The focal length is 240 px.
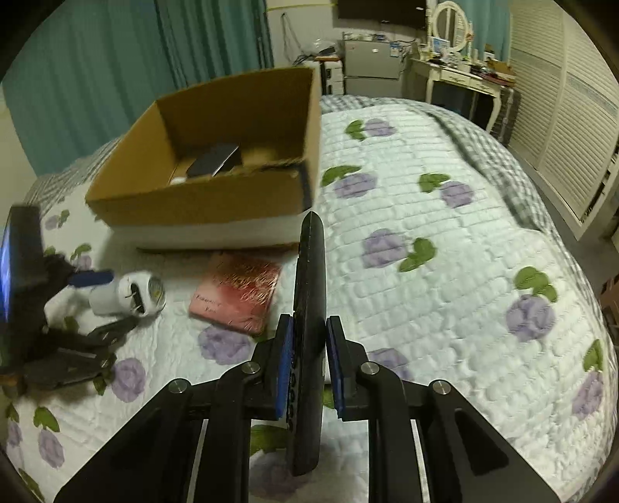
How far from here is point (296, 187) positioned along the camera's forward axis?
0.148 m

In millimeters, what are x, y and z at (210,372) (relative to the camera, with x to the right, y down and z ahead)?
(-80, 91, 166)

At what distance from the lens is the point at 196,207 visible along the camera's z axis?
0.157 m

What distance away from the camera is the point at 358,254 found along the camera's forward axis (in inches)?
8.33

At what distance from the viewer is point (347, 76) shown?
128.7 cm

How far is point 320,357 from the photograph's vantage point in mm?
102

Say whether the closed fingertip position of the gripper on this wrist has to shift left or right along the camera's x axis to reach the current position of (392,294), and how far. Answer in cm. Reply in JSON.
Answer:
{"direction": "right", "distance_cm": 6.5}

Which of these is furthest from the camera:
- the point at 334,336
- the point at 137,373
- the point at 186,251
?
the point at 186,251

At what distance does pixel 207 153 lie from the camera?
250 mm

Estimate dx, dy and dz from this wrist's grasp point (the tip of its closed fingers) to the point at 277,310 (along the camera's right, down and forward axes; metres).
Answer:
(-0.028, 0.006, 0.068)

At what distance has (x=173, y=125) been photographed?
0.856 feet

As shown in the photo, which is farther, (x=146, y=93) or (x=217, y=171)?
(x=146, y=93)

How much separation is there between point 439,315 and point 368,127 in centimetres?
27.1

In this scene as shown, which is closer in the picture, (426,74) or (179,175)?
(179,175)

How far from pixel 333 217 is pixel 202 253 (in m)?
0.139

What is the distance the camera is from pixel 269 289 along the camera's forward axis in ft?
0.667

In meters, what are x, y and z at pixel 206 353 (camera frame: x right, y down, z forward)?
(-0.087, 0.078, 0.177)

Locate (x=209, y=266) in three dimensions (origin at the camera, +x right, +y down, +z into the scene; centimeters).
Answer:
(-9.4, 0.5, 21.2)

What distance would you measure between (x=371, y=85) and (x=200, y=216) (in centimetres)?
179.0

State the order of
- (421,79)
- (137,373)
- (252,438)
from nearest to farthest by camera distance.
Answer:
(252,438)
(137,373)
(421,79)

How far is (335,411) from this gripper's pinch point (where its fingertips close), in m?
0.071

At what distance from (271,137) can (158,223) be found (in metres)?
0.205

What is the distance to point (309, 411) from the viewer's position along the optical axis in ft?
0.258

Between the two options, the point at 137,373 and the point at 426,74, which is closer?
the point at 137,373

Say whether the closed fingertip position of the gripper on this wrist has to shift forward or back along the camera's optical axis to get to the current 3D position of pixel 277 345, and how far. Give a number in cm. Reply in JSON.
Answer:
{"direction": "back", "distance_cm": 4.2}

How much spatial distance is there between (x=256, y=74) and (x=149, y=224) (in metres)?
0.207

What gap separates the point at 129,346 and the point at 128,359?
0.014 metres
